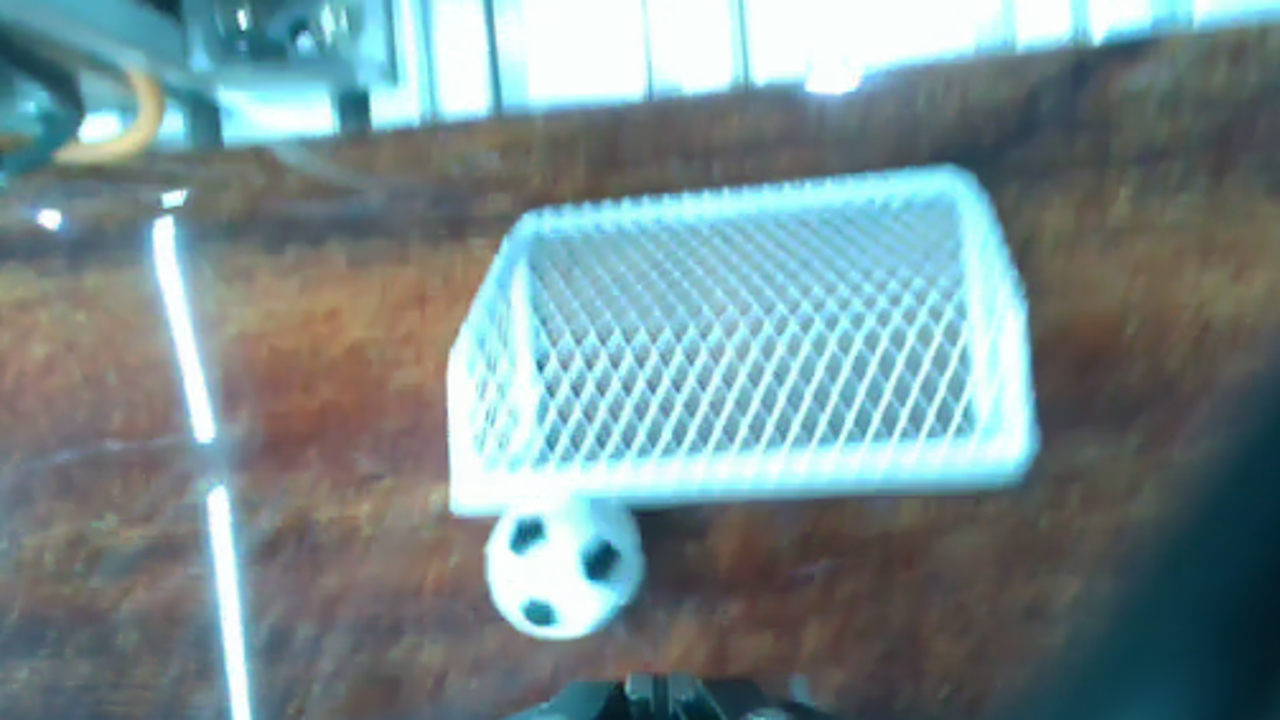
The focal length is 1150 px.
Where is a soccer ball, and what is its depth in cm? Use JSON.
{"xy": [566, 548], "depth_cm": 25.4}
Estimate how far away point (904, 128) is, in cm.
27.6
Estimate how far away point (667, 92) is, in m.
0.283
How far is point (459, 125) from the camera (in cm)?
28.9
